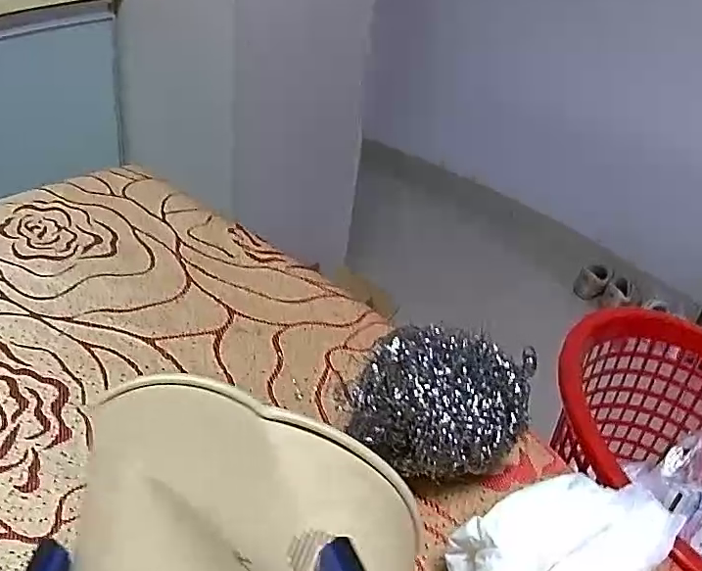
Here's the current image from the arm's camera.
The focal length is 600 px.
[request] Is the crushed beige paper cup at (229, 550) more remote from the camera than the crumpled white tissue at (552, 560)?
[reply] no
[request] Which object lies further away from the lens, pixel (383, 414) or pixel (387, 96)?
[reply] pixel (387, 96)
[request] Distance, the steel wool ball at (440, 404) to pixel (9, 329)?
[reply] 176 millimeters
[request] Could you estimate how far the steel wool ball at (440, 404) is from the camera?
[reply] 174 millimeters
